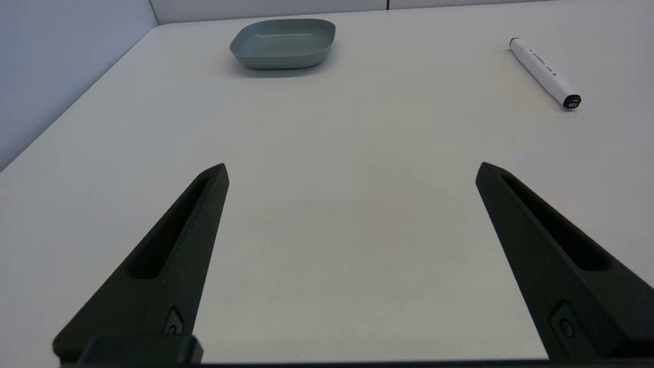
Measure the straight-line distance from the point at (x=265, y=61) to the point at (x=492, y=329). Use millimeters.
Roughly 361 millimeters in a straight line.
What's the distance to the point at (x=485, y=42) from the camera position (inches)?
Approximately 17.9 inches.
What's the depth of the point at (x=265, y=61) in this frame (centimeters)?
39.8 centimeters.
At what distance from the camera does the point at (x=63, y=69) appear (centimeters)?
Maybe 38.0 centimeters.
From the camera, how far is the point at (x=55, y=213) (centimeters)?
It's about 25.5 centimeters away.
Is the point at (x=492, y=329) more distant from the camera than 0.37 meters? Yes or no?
No
